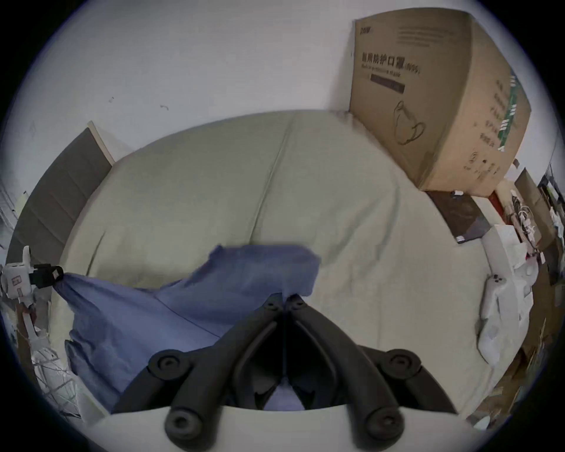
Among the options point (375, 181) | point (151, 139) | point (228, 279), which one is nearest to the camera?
point (228, 279)

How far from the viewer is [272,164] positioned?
1.280ft

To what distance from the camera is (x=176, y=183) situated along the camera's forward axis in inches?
15.30

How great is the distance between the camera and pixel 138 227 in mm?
313

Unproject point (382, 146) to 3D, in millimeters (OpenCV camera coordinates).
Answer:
(326, -261, 444)

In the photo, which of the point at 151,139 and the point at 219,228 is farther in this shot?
the point at 151,139

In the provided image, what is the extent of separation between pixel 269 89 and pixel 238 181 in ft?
1.859

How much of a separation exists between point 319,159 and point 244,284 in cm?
33.9

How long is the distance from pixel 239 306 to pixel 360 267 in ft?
0.606

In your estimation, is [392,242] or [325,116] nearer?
[392,242]

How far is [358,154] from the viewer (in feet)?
1.336

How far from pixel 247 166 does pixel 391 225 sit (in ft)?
1.150

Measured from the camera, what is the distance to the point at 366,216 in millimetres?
286

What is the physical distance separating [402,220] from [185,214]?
17.69 inches

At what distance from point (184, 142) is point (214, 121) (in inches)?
7.79

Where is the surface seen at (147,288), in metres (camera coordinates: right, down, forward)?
(-0.248, 0.114, 0.228)

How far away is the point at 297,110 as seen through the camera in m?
0.653

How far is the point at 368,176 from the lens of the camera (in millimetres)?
352

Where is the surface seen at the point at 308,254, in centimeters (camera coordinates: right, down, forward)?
(4.0, 4.3, 25.1)

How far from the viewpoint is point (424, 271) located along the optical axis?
215mm

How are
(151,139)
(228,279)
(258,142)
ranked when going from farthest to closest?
1. (151,139)
2. (258,142)
3. (228,279)

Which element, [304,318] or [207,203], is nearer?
[304,318]

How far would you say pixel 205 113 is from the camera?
0.643 m
